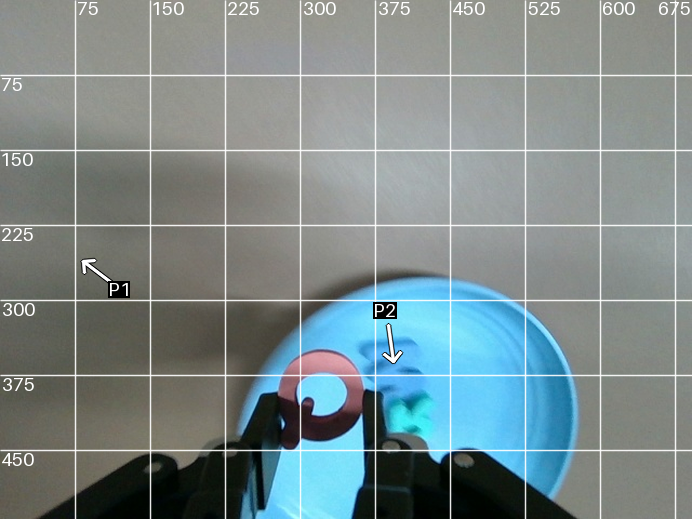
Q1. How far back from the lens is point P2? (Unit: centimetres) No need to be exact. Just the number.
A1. 24

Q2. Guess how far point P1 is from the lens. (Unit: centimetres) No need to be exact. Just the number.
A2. 21

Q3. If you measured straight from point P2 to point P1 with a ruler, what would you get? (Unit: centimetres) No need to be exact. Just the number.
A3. 17

